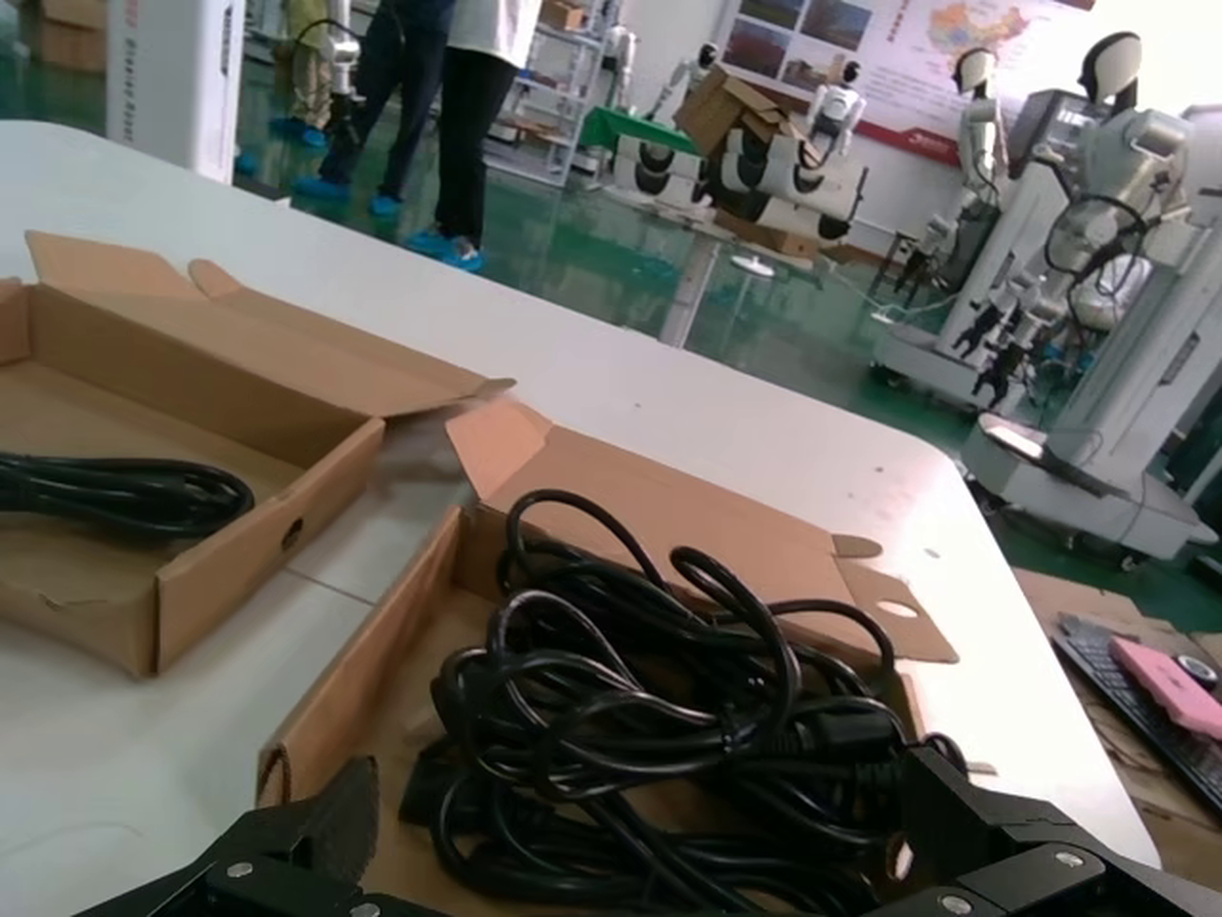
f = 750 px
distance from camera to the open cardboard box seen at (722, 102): 1606 mm
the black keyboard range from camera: 850 mm
